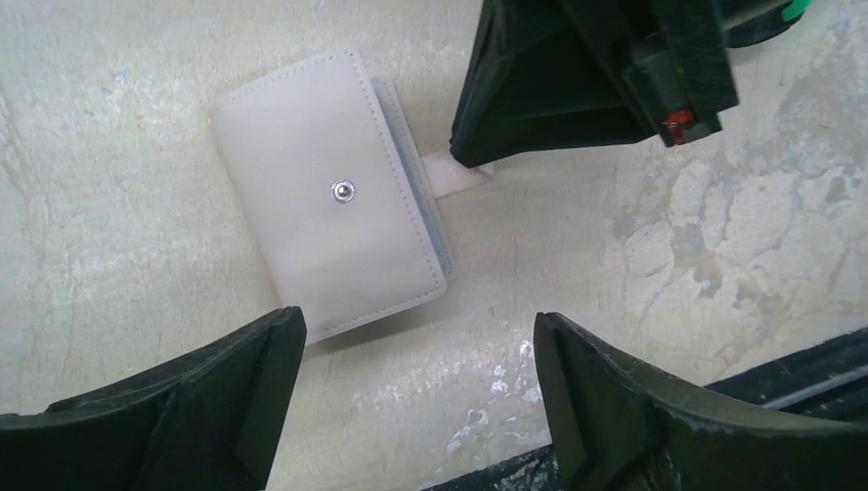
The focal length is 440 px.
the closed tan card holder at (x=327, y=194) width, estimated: 8.3 cm.
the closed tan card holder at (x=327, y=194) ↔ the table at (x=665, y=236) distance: 19.5 cm.
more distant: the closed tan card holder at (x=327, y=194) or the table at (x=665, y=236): The table.
